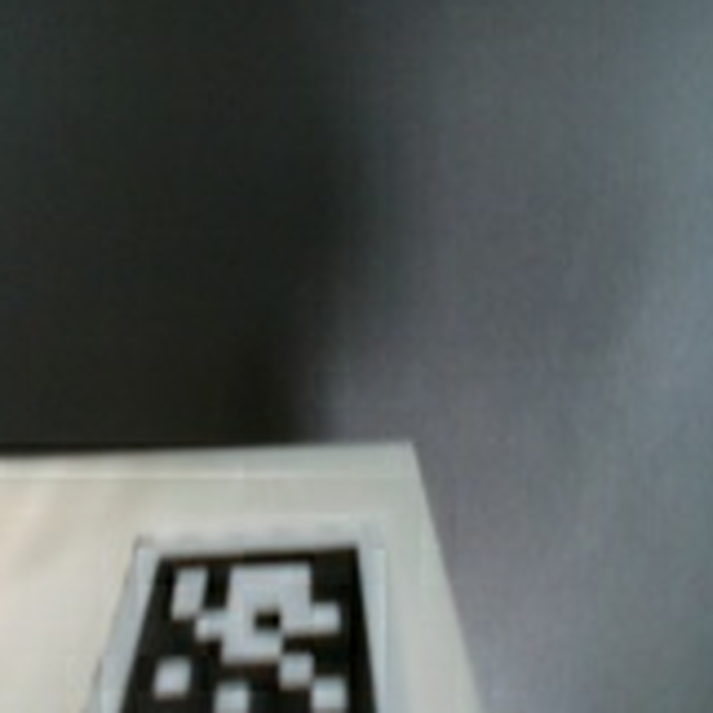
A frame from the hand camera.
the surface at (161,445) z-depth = 0.10 meters
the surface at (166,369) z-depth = 0.10 meters
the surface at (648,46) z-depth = 0.10 meters
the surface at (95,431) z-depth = 0.10 meters
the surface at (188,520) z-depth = 0.08 meters
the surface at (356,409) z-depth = 0.11 meters
